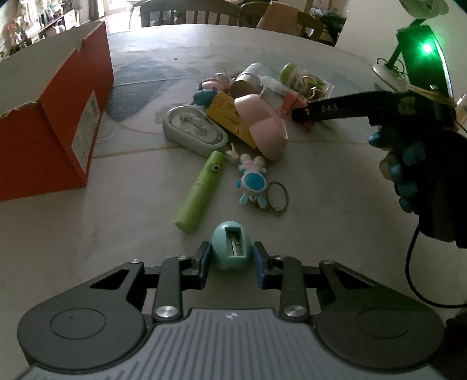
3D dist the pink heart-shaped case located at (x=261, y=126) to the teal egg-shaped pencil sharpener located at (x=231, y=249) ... 12.2 centimetres
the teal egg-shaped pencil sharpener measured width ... 2.6 centimetres
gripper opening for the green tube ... 2.0 centimetres
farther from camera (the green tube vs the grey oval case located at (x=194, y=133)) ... The grey oval case
